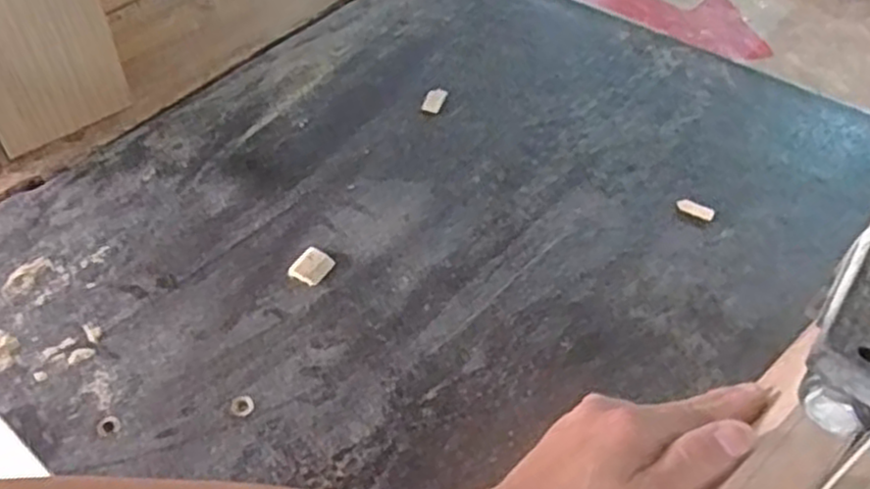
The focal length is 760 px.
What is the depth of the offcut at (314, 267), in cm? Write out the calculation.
Opposite edges: (326, 252), (298, 281)
Physical size ≈ 2.4 cm
Size in the image = √((326 − 298)² + (281 − 252)²) = 40 px
Depth = focal length × physical size / size in the image = 760 × 2.4 / 40 = 45.6 cm
